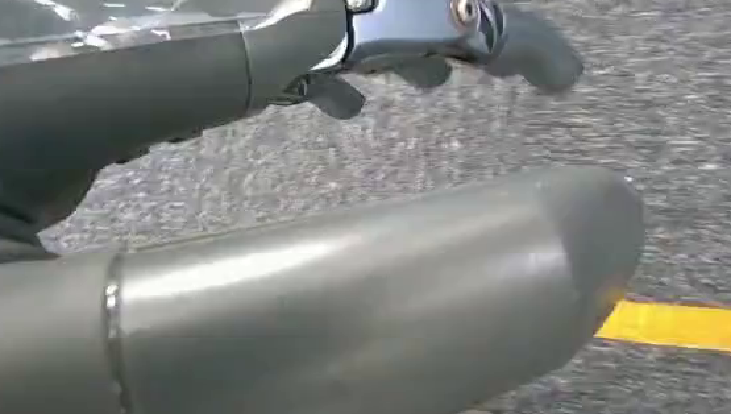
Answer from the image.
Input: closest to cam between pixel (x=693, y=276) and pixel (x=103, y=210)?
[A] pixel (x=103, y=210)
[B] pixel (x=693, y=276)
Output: [B]
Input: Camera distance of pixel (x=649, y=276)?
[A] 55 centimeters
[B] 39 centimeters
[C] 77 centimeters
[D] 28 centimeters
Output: [A]
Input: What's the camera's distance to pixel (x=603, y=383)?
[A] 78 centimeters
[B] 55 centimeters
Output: [B]
